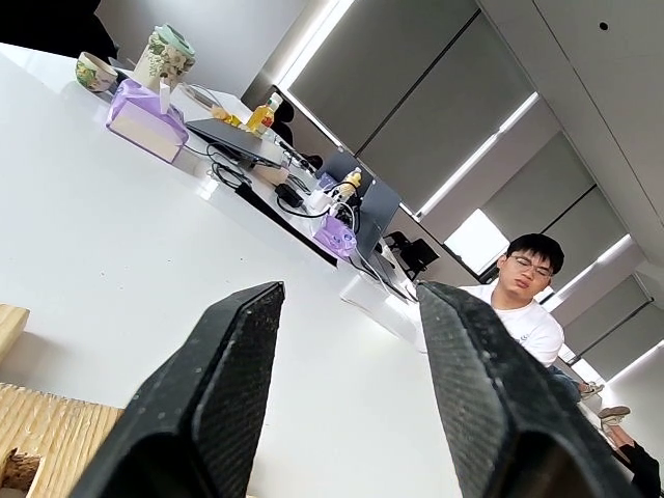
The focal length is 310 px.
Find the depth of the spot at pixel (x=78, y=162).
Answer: 357 mm
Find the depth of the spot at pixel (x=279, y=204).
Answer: 792 mm
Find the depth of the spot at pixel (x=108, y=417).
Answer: 171 mm
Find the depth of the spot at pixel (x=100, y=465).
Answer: 45 mm
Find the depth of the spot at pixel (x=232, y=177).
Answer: 706 mm
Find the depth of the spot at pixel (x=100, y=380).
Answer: 203 mm
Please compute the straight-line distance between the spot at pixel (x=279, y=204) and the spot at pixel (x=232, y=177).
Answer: 129 mm
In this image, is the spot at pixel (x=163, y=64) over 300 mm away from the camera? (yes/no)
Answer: yes
